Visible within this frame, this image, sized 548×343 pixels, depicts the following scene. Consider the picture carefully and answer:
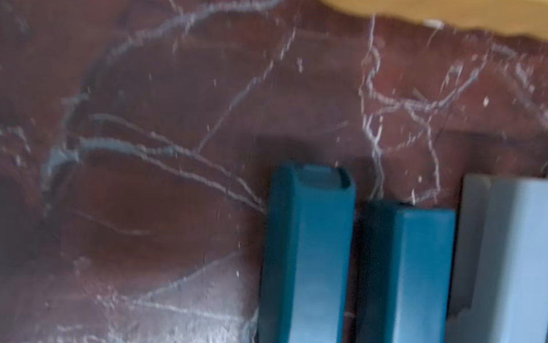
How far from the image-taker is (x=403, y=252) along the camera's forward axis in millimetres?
164

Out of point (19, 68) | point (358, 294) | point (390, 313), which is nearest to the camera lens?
point (19, 68)

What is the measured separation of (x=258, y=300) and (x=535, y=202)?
0.121 metres

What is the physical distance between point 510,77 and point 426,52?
0.048m

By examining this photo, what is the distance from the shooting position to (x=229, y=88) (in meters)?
0.169

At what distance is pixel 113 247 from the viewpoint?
0.154 m

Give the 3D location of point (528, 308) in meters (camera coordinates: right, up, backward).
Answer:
(0.107, -0.056, -0.181)

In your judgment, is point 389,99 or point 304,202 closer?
point 304,202

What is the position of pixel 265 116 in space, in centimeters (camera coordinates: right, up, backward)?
(-0.5, 2.3, -17.5)

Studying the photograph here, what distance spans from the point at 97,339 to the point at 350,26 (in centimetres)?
17.3

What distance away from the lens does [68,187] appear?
14.8cm

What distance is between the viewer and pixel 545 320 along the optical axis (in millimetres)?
184

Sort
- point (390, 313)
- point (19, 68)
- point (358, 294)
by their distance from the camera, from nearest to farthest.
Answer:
1. point (19, 68)
2. point (390, 313)
3. point (358, 294)

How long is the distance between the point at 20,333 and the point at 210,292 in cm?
8.3

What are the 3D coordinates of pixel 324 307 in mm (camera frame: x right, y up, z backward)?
(18, -50, -152)

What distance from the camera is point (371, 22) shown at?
0.189m

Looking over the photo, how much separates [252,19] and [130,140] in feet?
0.238

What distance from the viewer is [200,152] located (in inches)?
6.53

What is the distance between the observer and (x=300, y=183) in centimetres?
15.0

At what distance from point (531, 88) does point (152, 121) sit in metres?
0.189

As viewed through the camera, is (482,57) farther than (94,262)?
Yes

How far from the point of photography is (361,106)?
7.46 inches

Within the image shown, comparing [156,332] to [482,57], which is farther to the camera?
[482,57]
